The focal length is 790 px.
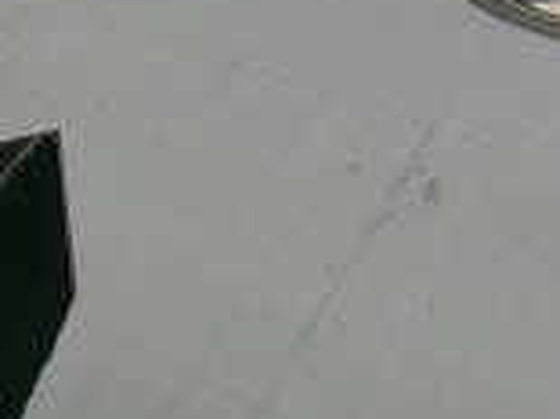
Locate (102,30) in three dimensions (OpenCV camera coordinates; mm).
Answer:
(-70, -71, 307)

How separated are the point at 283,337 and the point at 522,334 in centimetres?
6.0

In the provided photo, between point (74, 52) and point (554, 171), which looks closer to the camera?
point (554, 171)

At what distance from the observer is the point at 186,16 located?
12.32 inches

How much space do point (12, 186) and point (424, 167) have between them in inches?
7.10

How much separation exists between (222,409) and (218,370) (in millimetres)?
11

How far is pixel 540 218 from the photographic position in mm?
230

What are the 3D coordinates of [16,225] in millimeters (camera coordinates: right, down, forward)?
(-28, 2, 83)

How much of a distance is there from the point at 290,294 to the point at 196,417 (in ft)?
0.14

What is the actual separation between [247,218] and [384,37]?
10.7 centimetres

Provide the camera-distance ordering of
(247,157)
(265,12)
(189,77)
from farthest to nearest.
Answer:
(265,12) > (189,77) > (247,157)

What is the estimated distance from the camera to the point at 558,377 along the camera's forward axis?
0.19 metres

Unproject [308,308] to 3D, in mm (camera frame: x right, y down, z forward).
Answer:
(8, 26, 210)

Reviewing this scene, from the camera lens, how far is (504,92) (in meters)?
0.27

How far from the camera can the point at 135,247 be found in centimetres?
22.7

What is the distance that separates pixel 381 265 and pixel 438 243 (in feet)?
0.06

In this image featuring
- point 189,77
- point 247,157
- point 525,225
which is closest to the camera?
point 525,225

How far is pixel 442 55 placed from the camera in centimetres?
28.9

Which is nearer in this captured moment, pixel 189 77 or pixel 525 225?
pixel 525 225

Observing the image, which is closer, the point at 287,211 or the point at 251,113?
the point at 287,211

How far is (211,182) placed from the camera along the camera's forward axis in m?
0.24

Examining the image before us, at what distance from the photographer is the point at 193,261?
22.2cm

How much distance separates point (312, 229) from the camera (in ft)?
0.76
